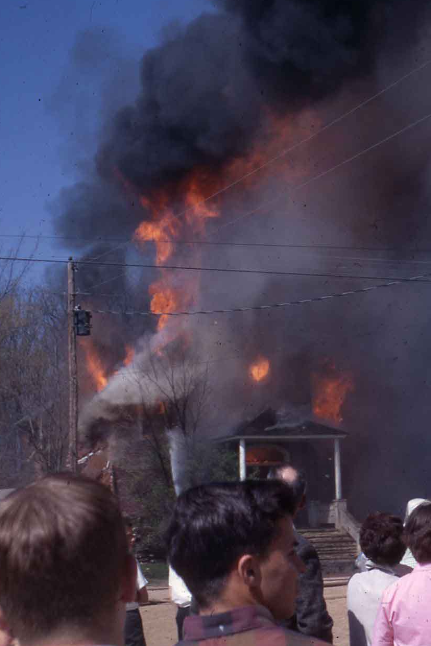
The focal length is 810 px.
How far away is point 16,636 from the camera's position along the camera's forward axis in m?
1.47

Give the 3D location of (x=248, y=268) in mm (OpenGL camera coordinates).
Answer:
(965, 1613, -23977)

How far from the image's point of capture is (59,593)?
1430 mm

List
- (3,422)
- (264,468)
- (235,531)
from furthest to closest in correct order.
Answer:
(3,422), (264,468), (235,531)

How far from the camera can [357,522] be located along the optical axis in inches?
801

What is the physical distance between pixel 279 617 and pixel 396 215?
876 inches

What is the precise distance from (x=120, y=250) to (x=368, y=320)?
7.69m

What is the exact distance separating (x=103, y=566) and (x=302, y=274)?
22447 mm

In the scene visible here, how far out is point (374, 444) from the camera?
2507 centimetres

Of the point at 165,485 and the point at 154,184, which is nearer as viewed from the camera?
the point at 165,485

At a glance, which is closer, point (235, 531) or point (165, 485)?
point (235, 531)

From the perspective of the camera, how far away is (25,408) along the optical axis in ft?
49.0

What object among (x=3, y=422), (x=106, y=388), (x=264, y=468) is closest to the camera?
(x=264, y=468)

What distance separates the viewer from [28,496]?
150 cm

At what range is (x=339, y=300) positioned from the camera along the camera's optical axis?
24.3 meters

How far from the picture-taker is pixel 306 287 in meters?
23.8

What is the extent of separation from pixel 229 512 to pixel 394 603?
1.38m

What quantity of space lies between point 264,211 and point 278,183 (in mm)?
1069

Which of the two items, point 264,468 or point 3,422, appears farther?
point 3,422

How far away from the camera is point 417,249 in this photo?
22679mm

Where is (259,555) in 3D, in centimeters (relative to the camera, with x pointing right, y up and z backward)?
(12, -63, -223)

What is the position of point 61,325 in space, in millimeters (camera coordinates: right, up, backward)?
(-3186, -57, -16976)

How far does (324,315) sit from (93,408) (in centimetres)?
807
